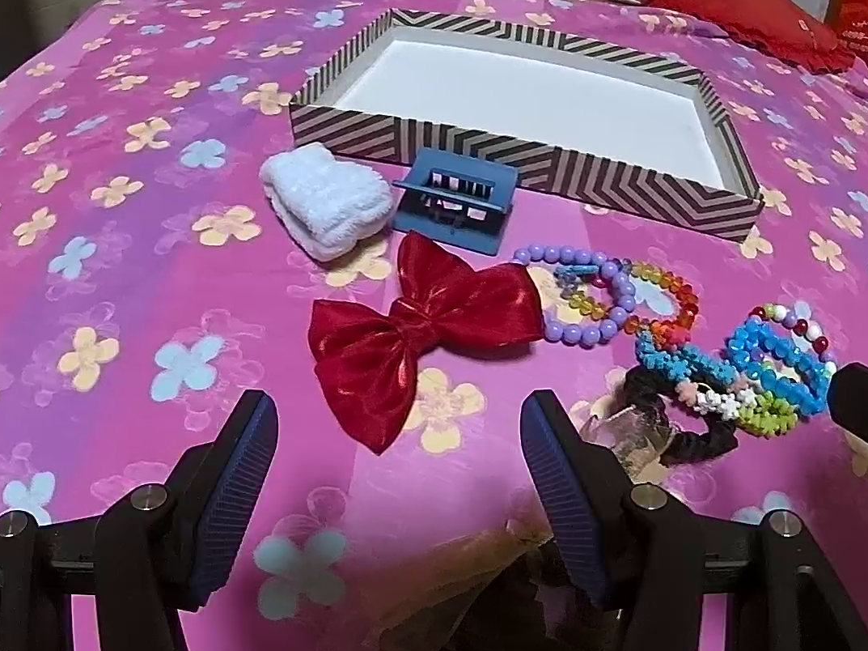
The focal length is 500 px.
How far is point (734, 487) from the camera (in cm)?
17.3
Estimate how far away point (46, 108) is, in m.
0.45
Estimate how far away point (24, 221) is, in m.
0.31
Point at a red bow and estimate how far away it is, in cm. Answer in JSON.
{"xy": [364, 354], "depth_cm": 21.2}
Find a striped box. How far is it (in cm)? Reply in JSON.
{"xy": [557, 171], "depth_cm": 29.7}
